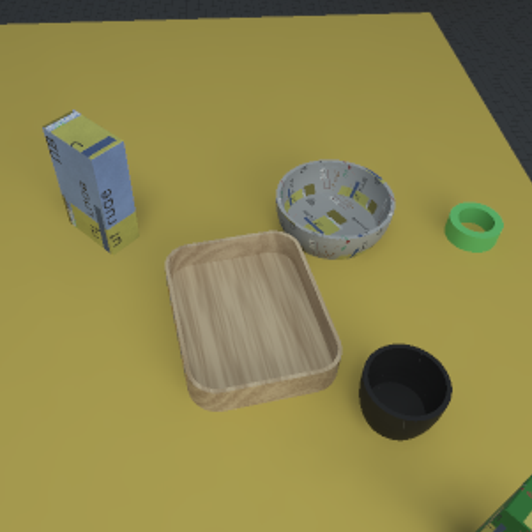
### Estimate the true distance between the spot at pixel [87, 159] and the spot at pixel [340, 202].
0.252 m

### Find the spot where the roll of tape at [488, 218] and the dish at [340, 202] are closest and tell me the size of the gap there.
0.054 m

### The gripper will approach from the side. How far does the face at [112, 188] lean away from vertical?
0 deg

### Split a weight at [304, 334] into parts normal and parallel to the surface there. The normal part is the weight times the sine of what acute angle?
90 deg

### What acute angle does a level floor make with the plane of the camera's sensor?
41 deg

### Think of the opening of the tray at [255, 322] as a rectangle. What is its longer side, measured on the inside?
0.140 m

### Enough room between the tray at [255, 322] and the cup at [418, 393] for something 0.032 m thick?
No

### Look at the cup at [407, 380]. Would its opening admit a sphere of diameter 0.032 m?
Yes

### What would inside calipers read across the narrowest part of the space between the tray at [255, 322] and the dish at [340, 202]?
0.006 m

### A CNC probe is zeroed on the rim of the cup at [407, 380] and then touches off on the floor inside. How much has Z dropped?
0.039 m

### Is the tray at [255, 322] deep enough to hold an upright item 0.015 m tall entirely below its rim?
Yes

